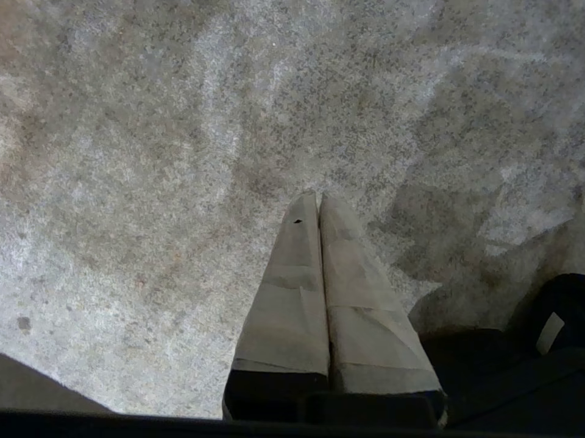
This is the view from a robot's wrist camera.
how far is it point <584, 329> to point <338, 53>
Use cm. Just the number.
36.3
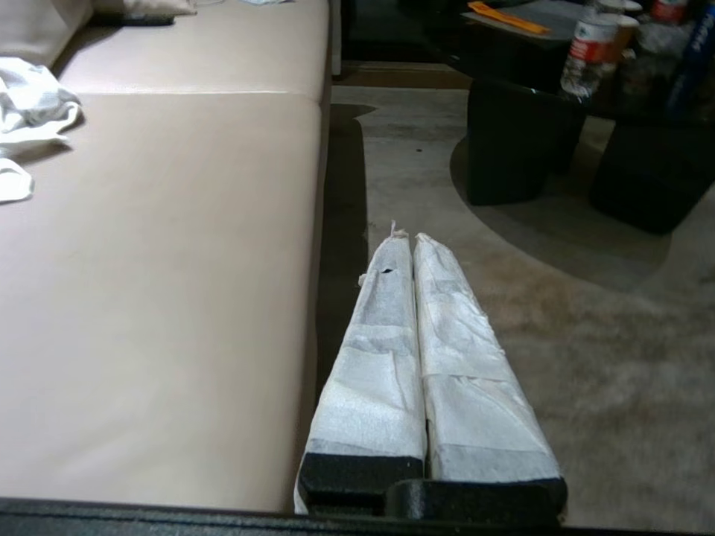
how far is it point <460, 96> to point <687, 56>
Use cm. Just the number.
97.5
